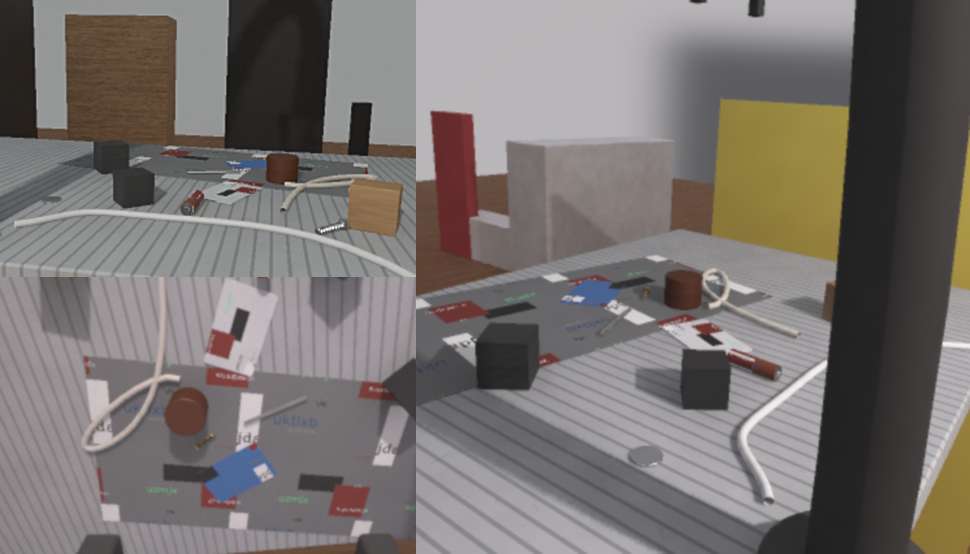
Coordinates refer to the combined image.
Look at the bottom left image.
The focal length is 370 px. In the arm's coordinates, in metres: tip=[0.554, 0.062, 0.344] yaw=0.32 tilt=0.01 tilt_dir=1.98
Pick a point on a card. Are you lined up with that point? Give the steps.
Card: at (239, 327)
Spot straight below the gripper: (241, 328)
Error right in the image ≈ -0.002 m
Error up in the image ≈ 0.001 m
Image right, in the arm's axes = (cos(yaw), sin(yaw)) = (cos(0.32), sin(0.32)) = (0.949, 0.315)
Image up, in the arm's axes = (-sin(yaw), cos(yaw)) = (-0.315, 0.949)
Move = error right × image right + error up × image up = -0.002 × (0.949, 0.315) + 0.001 × (-0.315, 0.949) = (-0.002, 0.000) m
New position = tip + move = (0.554, 0.062) + (-0.002, 0.000) = (0.552, 0.062) m
Distance to move = √((-0.002)² + 0.000²) = 0.002 m
Lined up (within 0.02 m)? 0.002 < 0.02, so yes
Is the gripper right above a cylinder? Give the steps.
Cylinder: at (186, 412)
Spot straight below the gripper: (241, 328)
Error right in the image ≈ -0.056 m
Error up in the image ≈ -0.078 m
Image right, in the arm's axes = (cos(yaw), sin(yaw)) = (cos(0.32), sin(0.32)) = (0.949, 0.315)
Image up, in the arm's axes = (-sin(yaw), cos(yaw)) = (-0.315, 0.949)
Move = error right × image right + error up × image up = -0.056 × (0.949, 0.315) + (-0.078) × (-0.315, 0.949) = (-0.029, -0.092) m
New position = tip + move = (0.554, 0.062) + (-0.029, -0.092) = (0.525, -0.030) m
Distance to move = √((-0.029)² + (-0.092)²) = 0.096 m
Lined up (within 0.02 m)? 0.096 ≥ 0.02, so no
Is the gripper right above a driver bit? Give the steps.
Driver bit: at (275, 409)
Spot straight below the gripper: (241, 328)
Error right in the image ≈ 0.039 m
Error up in the image ≈ -0.088 m
Image right, in the arm's axes = (cos(yaw), sin(yaw)) = (cos(0.32), sin(0.32)) = (0.949, 0.315)
Image up, in the arm's axes = (-sin(yaw), cos(yaw)) = (-0.315, 0.949)
Move = error right × image right + error up × image up = 0.039 × (0.949, 0.315) + (-0.088) × (-0.315, 0.949) = (0.065, -0.071) m
New position = tip + move = (0.554, 0.062) + (0.065, -0.071) = (0.619, -0.009) m
Distance to move = √(0.065² + (-0.071)²) = 0.096 m
Lined up (within 0.02 m)? 0.096 ≥ 0.02, so no
